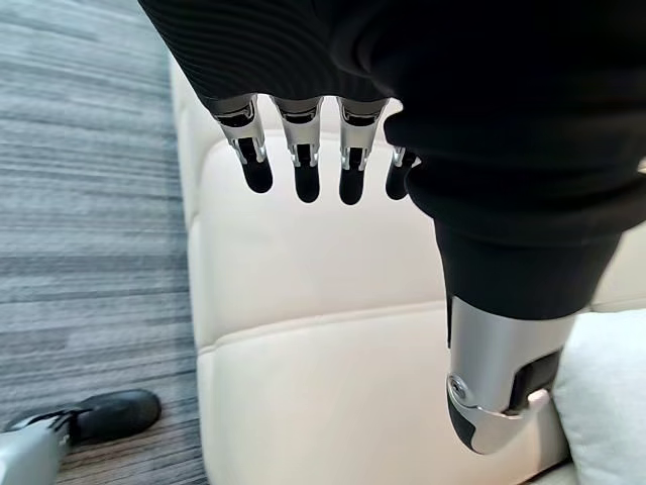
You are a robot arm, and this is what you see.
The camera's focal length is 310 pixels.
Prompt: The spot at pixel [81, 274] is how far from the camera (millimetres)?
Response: It's roughly 529 millimetres from the lens.

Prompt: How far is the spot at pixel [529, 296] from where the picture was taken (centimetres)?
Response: 5.9 centimetres, roughly.

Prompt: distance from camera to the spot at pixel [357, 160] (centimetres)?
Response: 17.6 centimetres.

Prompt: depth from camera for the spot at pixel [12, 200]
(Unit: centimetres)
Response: 52.1 centimetres from the camera.

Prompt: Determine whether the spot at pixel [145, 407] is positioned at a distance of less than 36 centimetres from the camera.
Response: no

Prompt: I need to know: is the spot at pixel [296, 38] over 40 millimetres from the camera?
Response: yes

